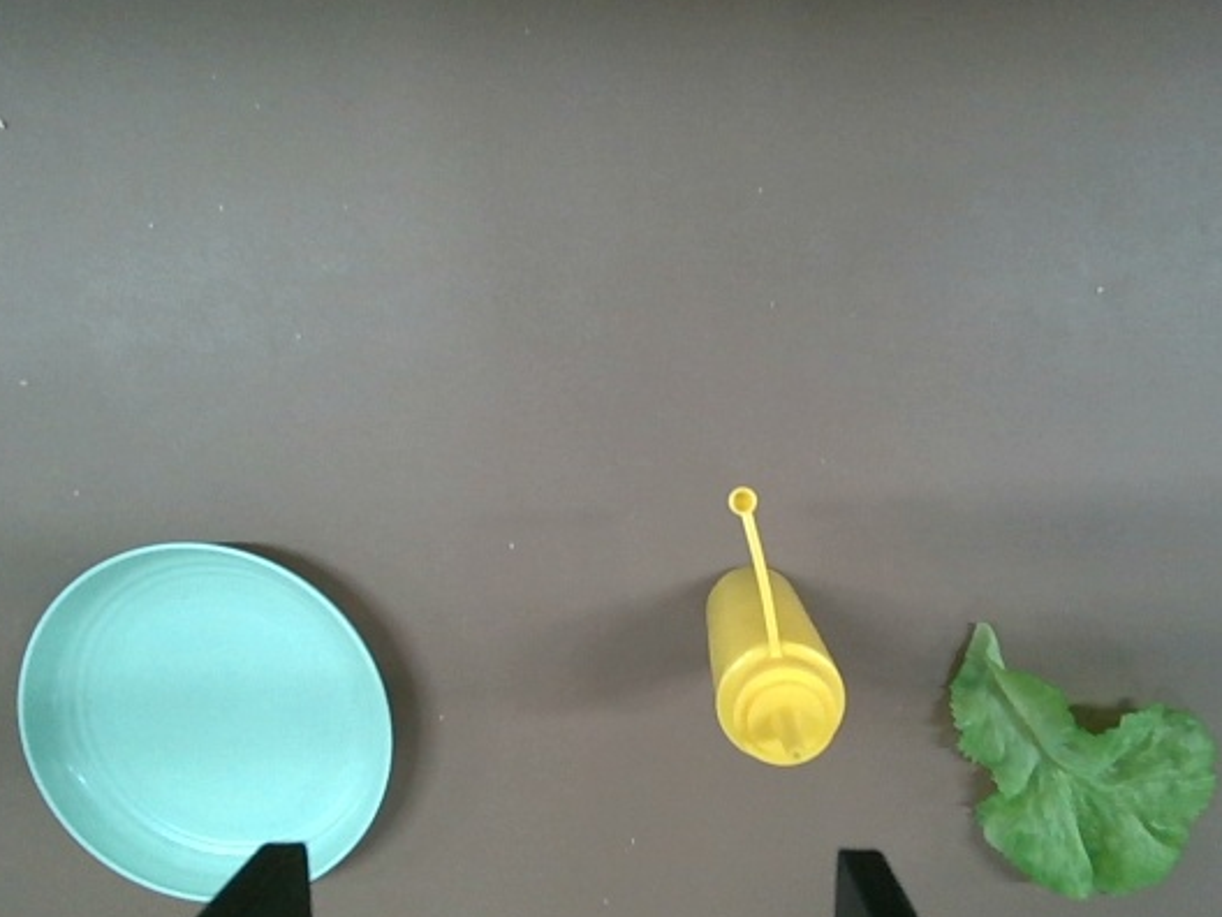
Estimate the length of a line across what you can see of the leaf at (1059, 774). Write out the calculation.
True span ≈ 13.4 cm
Opposite edges: (958, 730), (1189, 832)
Span in pixels = √((1189 - 958)² + (832 - 730)²) = 253 px
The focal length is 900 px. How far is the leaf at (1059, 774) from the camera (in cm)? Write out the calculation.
Depth = focal length · true span / span in pixels = 900 · 13.4 / 253 = 47.7 cm
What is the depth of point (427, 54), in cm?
42.4
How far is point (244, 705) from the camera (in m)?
0.481
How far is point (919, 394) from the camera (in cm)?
44.3
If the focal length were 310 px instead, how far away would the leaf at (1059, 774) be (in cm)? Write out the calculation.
Depth = focal length · true span / span in pixels = 310 · 13.4 / 253 = 16.4 cm
